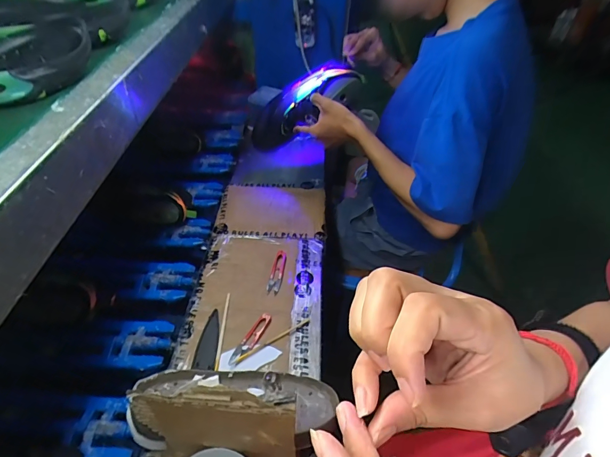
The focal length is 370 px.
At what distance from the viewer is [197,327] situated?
63.4cm

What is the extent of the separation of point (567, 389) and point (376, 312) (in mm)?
159

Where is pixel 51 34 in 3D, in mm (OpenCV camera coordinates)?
(-319, -245, 470)

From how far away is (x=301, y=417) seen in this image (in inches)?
19.05

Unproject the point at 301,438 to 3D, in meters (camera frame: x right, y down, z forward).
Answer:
(-0.005, 0.258, 0.460)

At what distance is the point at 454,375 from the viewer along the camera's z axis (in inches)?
7.49

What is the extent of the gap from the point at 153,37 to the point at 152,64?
0.062 metres

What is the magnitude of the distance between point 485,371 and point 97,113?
0.451 metres

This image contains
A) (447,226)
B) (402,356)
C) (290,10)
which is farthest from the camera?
(290,10)

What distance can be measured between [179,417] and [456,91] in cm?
61.3

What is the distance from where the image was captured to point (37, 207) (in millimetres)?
337

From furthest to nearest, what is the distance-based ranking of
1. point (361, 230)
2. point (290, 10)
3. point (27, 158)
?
point (290, 10), point (361, 230), point (27, 158)

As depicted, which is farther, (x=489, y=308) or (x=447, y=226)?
(x=447, y=226)

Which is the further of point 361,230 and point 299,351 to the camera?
point 361,230

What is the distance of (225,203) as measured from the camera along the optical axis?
867 mm

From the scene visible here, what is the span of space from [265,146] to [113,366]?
0.569 meters

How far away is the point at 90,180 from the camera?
16.28 inches

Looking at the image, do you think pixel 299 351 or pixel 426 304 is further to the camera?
pixel 299 351

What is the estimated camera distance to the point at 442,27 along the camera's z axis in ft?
2.373

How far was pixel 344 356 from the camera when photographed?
4.334 feet

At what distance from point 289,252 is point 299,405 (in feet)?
1.056

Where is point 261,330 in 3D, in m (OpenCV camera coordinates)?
(-0.073, 0.172, 0.629)

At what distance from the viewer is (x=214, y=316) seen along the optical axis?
651mm
